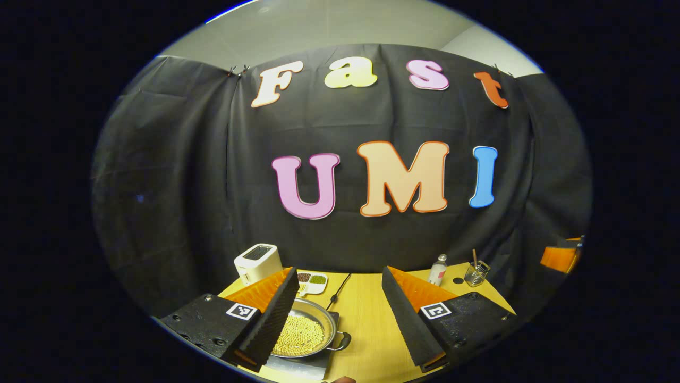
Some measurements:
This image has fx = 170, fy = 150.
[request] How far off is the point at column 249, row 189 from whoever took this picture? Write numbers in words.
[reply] Seventy-eight centimetres
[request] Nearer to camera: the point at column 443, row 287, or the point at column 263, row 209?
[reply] The point at column 443, row 287
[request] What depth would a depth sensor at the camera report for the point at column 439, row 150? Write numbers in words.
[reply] Sixty centimetres
